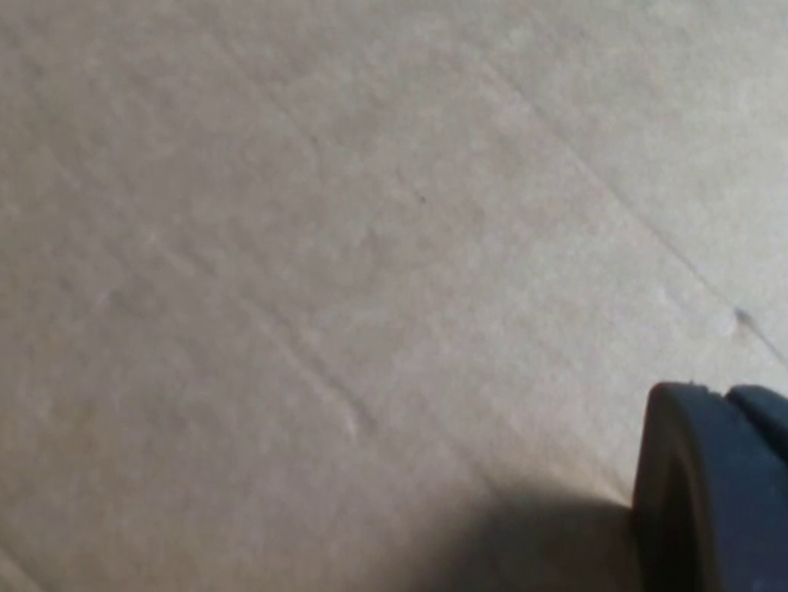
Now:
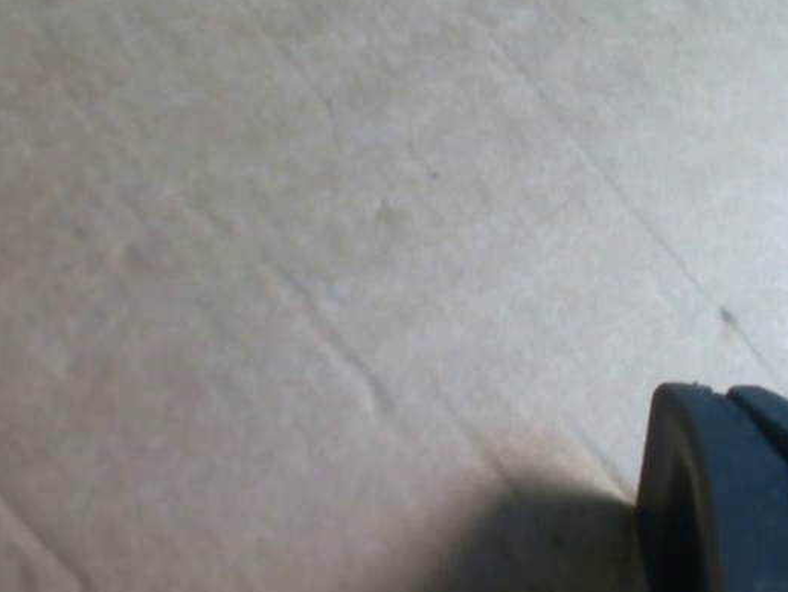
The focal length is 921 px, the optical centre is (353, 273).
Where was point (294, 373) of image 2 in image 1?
[276, 400]
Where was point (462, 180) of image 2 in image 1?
[451, 202]
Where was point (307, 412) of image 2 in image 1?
[288, 438]
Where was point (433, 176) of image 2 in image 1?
[420, 201]
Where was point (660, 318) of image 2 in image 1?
[667, 324]
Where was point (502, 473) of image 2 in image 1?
[491, 486]
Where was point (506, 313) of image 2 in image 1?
[498, 329]
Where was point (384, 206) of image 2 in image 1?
[370, 234]
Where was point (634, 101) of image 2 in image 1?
[639, 108]
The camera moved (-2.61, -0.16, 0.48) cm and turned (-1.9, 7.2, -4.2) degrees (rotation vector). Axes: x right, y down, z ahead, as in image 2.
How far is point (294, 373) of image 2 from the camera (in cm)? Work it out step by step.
Same point in image 1: (276, 400)
Lens distortion: small
Corrected for the turn = (276, 400) rotated by (1.9, -7.2, 4.2) degrees = (150, 361)
Disparity in x = 150 - 294 = -144 px
Pixels from centre = 150 - 353 = -203 px
Depth = (focal length * move right - pixels from centre * move ahead) / disparity = (921 * (-2.61) - (-203) * 0.48) / (-144) = (-2403.81 - (-97.44)) / (-144) = -2306.37 / (-144) = 16.0 cm
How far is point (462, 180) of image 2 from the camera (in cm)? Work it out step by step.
Same point in image 1: (451, 202)
Lens distortion: small
Corrected for the turn = (451, 202) rotated by (1.9, -7.2, 4.2) degrees = (341, 175)
Disparity in x = 341 - 462 = -121 px
Pixels from centre = 341 - 353 = -12 px
Depth = (focal length * move right - pixels from centre * move ahead) / disparity = (921 * (-2.61) - (-12) * 0.48) / (-121) = (-2403.81 - (-5.76)) / (-121) = -2398.05 / (-121) = 19.8 cm
